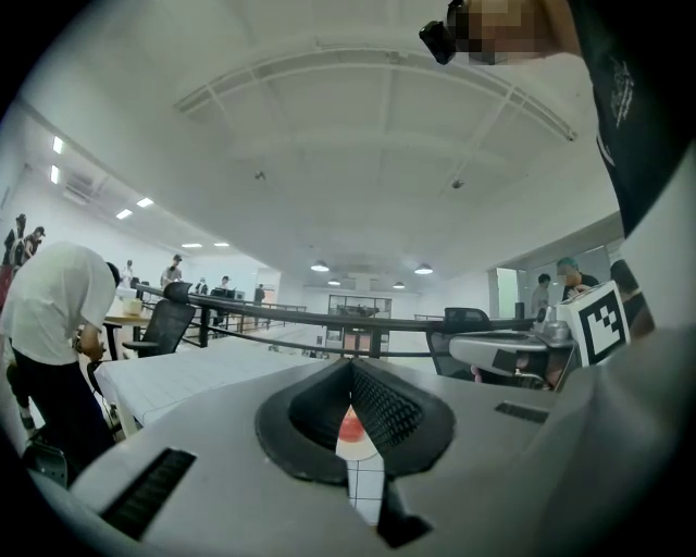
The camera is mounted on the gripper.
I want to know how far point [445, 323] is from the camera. 36.1 inches
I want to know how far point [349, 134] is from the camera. 81.2 inches
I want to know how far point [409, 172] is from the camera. 103.9 inches
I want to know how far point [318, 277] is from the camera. 244.9 inches
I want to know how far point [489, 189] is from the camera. 98.9 inches
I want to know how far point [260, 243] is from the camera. 152.6 inches
